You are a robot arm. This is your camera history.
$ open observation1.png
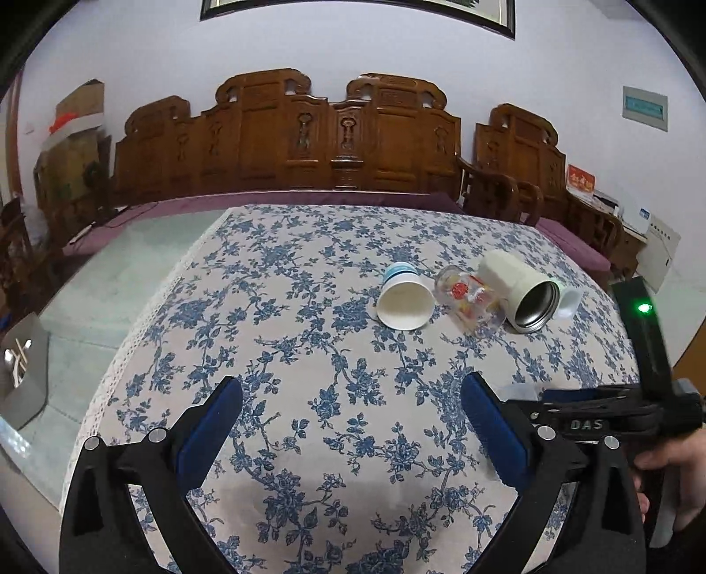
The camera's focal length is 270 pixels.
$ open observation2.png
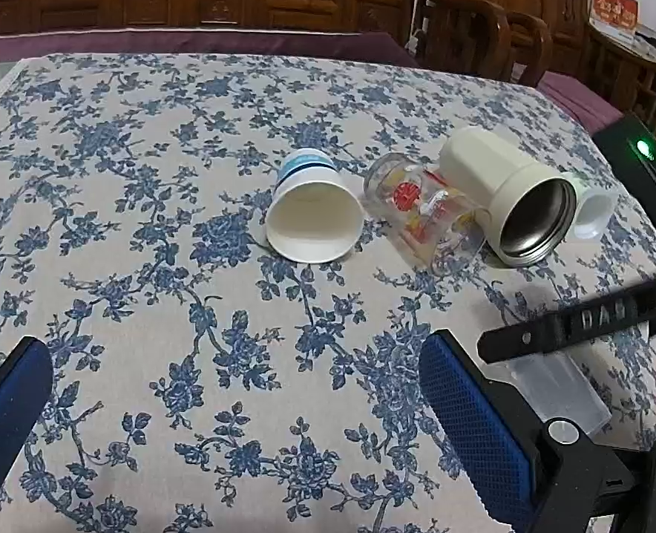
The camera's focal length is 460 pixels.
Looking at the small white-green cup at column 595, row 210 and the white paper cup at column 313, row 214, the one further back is the small white-green cup.
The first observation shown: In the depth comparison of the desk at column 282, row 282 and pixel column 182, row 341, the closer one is pixel column 182, row 341.
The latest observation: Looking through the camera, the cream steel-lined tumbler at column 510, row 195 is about 35cm away.
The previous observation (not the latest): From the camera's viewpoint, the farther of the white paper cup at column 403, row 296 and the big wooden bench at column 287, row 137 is the big wooden bench.
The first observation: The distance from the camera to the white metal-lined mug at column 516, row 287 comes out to 32cm.
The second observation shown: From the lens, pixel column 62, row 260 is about 30cm away.
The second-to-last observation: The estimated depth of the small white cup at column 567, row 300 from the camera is 37cm.
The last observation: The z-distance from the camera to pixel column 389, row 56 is 114cm.
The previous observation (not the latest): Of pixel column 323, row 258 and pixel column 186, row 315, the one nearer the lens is pixel column 186, row 315.
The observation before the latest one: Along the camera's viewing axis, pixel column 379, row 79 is 104cm out.
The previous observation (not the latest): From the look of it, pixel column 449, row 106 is 112cm from the camera.
